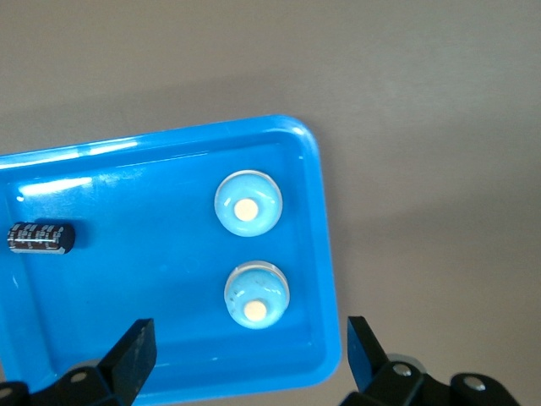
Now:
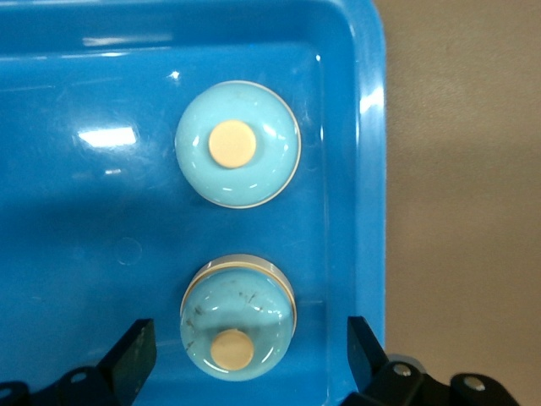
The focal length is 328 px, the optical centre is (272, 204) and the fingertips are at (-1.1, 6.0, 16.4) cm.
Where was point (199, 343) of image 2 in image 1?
[238, 309]
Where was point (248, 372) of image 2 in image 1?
[265, 322]
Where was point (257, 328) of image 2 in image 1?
[267, 299]
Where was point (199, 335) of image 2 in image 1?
[237, 305]
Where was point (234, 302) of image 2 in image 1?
[254, 286]
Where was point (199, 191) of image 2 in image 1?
[230, 231]
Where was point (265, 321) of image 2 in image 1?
[271, 295]
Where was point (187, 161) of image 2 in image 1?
[223, 218]
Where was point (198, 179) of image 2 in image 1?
[230, 226]
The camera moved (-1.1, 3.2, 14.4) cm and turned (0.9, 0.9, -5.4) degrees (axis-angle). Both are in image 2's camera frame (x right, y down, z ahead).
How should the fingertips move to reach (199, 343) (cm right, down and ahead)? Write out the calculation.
Match in image 1: (238, 309)
Lens distortion: small
Corrected for the turn = (238, 309) rotated by (-0.9, -0.9, 5.4) degrees = (223, 311)
Parallax in y = 311 − 343 = -32 px
Pixels from centre = 311 − 204 = 107 px
Depth = (focal length × move down − pixels from centre × move ahead) ÷ parallax = (328 × 3.2 − 107 × 14.4) ÷ (-32) = (1049.6 − 1540.8) ÷ (-32) = -491.2 ÷ (-32) = 15.3 cm
Right of the camera = (x − centre x) × depth ÷ focal length = (199 − 272) × 15.3 ÷ 328 = -3.4 cm
Down from the camera = (y − centre y) × depth ÷ focal length = (343 − 204) × 15.3 ÷ 328 = 6.5 cm
From the fingertips = (right, down, depth) − fingertips = (-3.4, 6.5, 15.3) − (-1.1, 6.0, 16.4) = (-2.3, 0.5, -1.1) cm
Between the fingers? maybe
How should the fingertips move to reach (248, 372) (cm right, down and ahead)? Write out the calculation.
Match in image 1: (265, 322)
Lens distortion: small
Corrected for the turn = (265, 322) rotated by (-0.9, -0.9, 5.4) degrees = (248, 326)
Parallax in y = 326 − 372 = -46 px
Pixels from centre = 326 − 204 = 122 px
Depth = (focal length × move down − pixels from centre × move ahead) ÷ parallax = (328 × 3.2 − 122 × 14.4) ÷ (-46) = (1049.6 − 1756.8) ÷ (-46) = -707.2 ÷ (-46) = 15.4 cm
Right of the camera = (x − centre x) × depth ÷ focal length = (248 − 272) × 15.4 ÷ 328 = -1.1 cm
Down from the camera = (y − centre y) × depth ÷ focal length = (372 − 204) × 15.4 ÷ 328 = 7.9 cm
From the fingertips = (right, down, depth) − fingertips = (-1.1, 7.9, 15.4) − (-1.1, 6.0, 16.4) = (0.0, 1.9, -1.0) cm
Between the fingers? no
